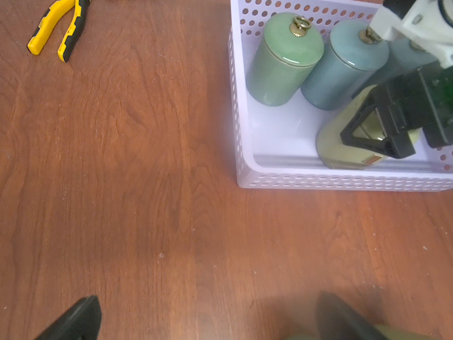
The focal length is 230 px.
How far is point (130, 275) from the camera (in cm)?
25.5
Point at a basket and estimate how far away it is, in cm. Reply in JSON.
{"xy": [446, 166], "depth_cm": 34.4}
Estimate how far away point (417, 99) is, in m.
0.216
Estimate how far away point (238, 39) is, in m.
0.281
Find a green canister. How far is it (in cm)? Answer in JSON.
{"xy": [290, 49], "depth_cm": 28.1}
